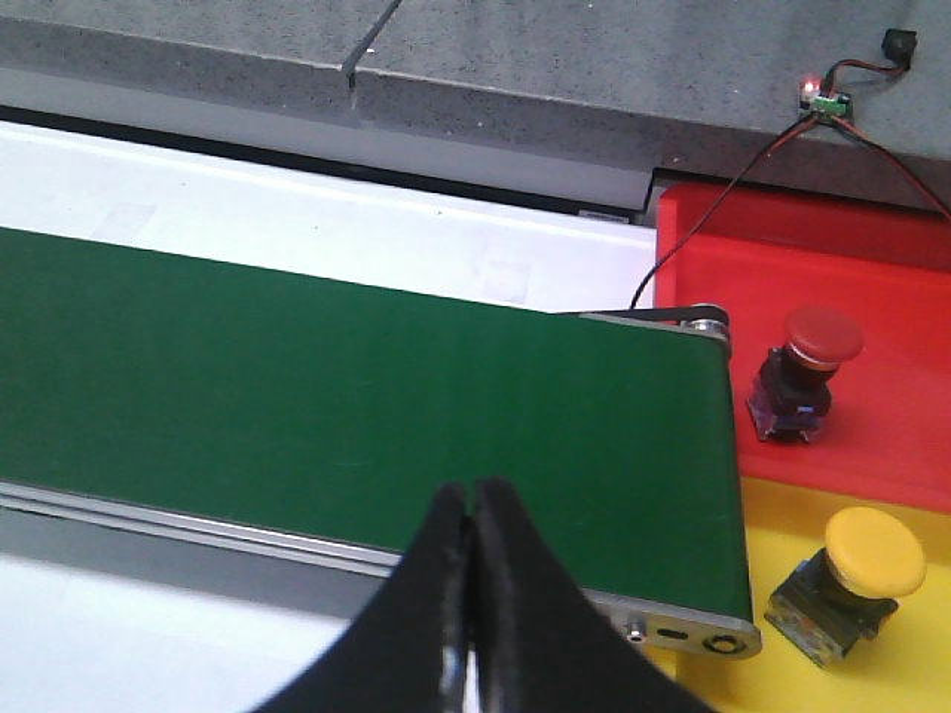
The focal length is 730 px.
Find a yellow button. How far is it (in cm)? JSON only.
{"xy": [877, 556], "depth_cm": 29.2}
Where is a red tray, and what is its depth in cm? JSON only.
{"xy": [774, 253], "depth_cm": 53.5}
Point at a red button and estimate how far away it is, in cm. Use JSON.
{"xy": [823, 334], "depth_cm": 37.3}
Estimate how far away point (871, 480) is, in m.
0.368
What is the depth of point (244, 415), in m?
0.332
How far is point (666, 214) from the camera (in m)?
0.518
